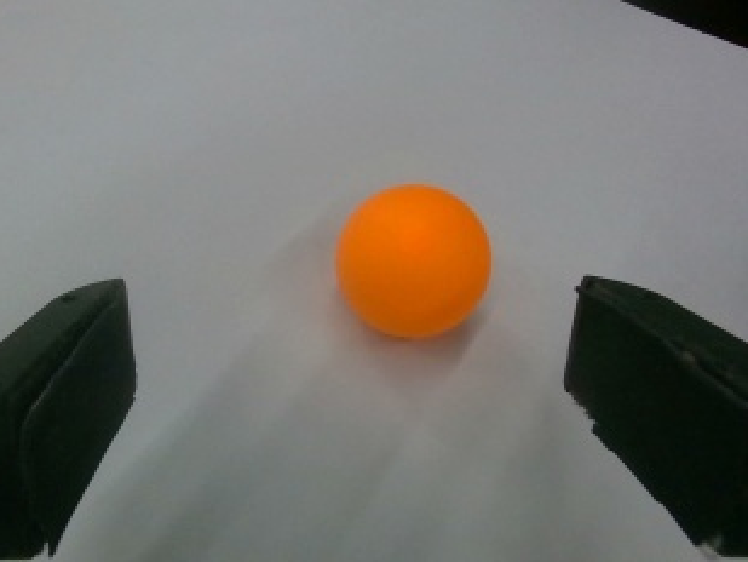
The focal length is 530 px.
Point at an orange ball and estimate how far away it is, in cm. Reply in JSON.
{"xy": [415, 260], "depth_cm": 12.1}
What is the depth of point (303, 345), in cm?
14.2
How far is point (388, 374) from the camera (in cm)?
13.9
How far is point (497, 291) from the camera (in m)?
0.159
